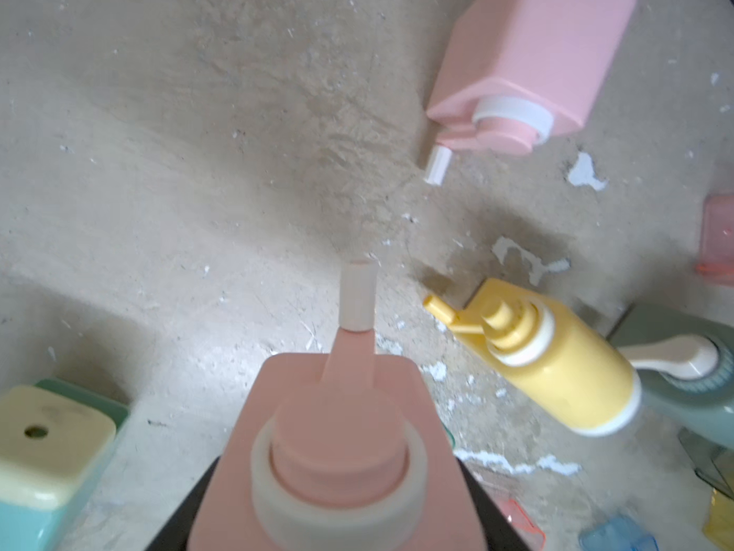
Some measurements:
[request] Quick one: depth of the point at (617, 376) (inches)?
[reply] 7.2 in
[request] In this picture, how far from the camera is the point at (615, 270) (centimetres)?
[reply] 27.5 cm
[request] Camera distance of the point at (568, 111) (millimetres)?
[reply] 160 mm
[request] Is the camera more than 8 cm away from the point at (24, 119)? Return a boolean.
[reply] true
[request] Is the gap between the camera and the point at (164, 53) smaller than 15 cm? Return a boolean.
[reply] false
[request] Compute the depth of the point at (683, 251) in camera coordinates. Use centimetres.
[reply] 28.5 cm
